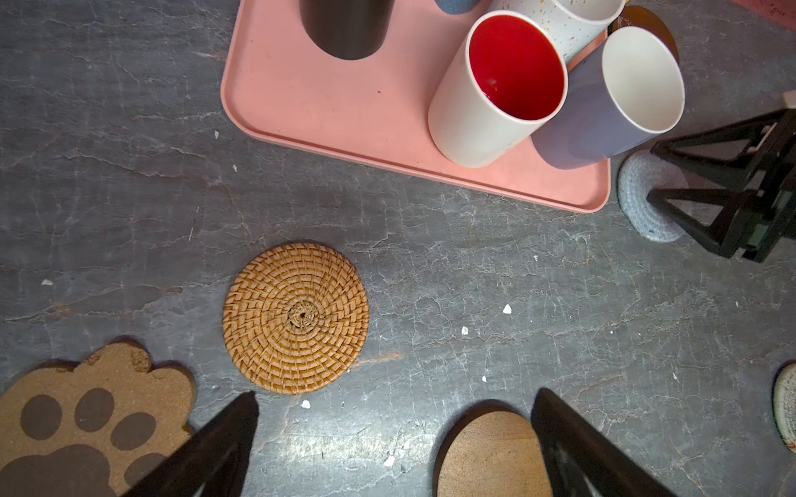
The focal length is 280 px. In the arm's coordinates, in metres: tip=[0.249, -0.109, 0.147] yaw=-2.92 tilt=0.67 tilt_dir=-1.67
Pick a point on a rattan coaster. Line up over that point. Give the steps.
Rattan coaster: at (296, 318)
Where the gripper would land: (351, 344)
Error right in the picture ≈ -0.043 m
Error up in the picture ≈ 0.019 m
Picture right, in the arm's axes = (cos(yaw), sin(yaw)) = (cos(-2.92), sin(-2.92)) = (-0.976, -0.220)
Picture up, in the arm's axes = (-sin(yaw), cos(yaw)) = (0.220, -0.976)
Move = error right · picture right + error up · picture up = -0.043 · (-0.976, -0.220) + 0.019 · (0.220, -0.976) = (0.046, -0.009) m
Goal = tip + move = (0.249, -0.109) + (0.046, -0.009) = (0.295, -0.118) m
Length of the move = √(0.046² + (-0.009)²) = 0.047 m
Lined up before moving (within 0.02 m)? 0.047 ≥ 0.02, so no
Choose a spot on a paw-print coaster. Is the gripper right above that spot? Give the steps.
Paw-print coaster: at (86, 422)
Where the gripper would land: (351, 344)
Error right in the picture ≈ -0.166 m
Error up in the picture ≈ -0.038 m
Picture right, in the arm's axes = (cos(yaw), sin(yaw)) = (cos(-2.92), sin(-2.92)) = (-0.976, -0.220)
Picture up, in the arm's axes = (-sin(yaw), cos(yaw)) = (0.220, -0.976)
Move = error right · picture right + error up · picture up = -0.166 · (-0.976, -0.220) + (-0.038) · (0.220, -0.976) = (0.154, 0.074) m
Goal = tip + move = (0.249, -0.109) + (0.154, 0.074) = (0.403, -0.035) m
Length of the move = √(0.154² + 0.074²) = 0.171 m
Lined up (within 0.02 m)? 0.171 ≥ 0.02, so no
